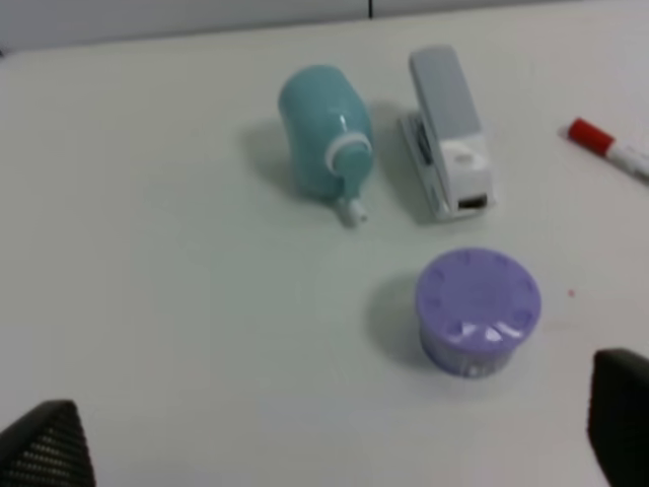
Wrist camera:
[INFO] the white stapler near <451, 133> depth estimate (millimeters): 449
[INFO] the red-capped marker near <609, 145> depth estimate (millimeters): 508
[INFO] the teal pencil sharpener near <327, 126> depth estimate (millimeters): 436
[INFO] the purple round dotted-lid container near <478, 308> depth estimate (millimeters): 369
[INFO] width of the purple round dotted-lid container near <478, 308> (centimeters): 7.2
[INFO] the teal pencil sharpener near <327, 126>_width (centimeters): 6.3
